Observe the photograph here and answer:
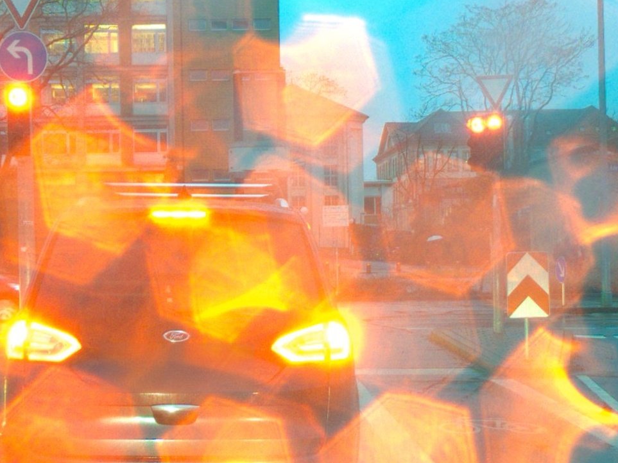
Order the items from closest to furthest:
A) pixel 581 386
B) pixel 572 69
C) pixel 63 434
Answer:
pixel 63 434
pixel 581 386
pixel 572 69

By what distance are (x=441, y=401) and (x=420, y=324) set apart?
0.92 metres

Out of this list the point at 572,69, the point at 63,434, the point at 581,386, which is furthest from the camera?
the point at 572,69

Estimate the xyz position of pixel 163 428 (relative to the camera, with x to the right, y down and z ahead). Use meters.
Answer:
(-0.65, 0.84, 4.60)

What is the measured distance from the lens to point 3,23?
482 inches

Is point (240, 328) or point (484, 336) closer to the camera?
point (240, 328)

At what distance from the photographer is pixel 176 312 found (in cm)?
470

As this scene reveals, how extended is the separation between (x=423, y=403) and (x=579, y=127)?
5227 mm

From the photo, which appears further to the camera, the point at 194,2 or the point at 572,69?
the point at 572,69

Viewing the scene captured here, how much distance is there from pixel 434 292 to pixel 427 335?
515 mm

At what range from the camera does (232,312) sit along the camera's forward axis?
186 inches

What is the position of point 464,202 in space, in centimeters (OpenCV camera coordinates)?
(188, -34, 1270)

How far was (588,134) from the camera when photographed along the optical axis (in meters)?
12.5

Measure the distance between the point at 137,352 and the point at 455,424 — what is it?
27.7 ft

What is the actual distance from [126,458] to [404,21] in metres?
12.0

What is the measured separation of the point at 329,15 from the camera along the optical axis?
1565cm

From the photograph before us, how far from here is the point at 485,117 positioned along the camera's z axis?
12.7 meters

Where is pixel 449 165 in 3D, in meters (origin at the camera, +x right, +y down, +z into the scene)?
(1.71, -0.77, 12.75)

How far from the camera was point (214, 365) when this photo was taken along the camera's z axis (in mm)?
4672

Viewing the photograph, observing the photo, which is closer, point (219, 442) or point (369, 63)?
point (219, 442)

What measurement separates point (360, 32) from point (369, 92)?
878 mm

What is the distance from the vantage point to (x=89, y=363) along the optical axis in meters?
4.60

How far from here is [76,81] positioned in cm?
1256
